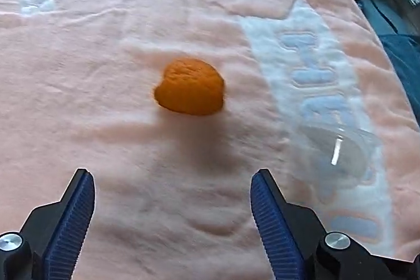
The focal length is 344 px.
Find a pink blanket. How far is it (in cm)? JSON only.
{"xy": [4, 101], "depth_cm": 23.0}
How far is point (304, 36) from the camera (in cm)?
29.9
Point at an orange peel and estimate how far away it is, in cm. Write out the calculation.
Pixel: (189, 87)
Edges: (159, 81), (225, 91)
Span in pixels = √((225 - 159)² + (91 - 81)²) = 67 px
Actual span ≈ 4.5 cm
Distance = focal length × actual span / span in pixels = 344 × 4.5 / 67 = 23.1 cm
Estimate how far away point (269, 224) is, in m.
0.097
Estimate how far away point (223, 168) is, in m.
0.220
